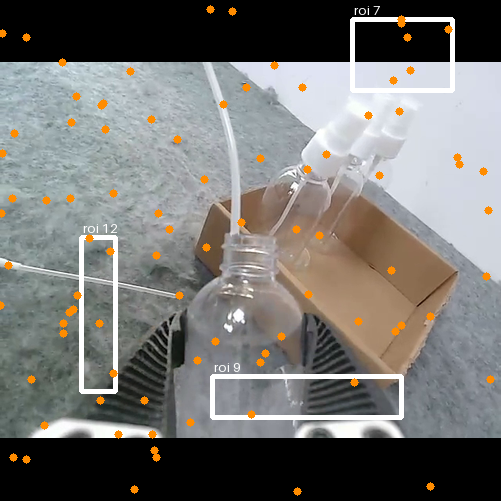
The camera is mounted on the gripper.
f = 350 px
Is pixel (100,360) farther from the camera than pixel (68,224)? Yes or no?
no
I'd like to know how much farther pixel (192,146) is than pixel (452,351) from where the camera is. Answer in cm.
Roughly 7.2 cm farther from the camera.
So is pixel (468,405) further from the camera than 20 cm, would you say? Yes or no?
yes
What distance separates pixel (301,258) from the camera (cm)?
29.6 cm, roughly.
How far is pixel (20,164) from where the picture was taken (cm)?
Looks like 26.7 cm.
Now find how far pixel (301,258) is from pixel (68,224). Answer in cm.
Roughly 17.7 cm in a straight line.
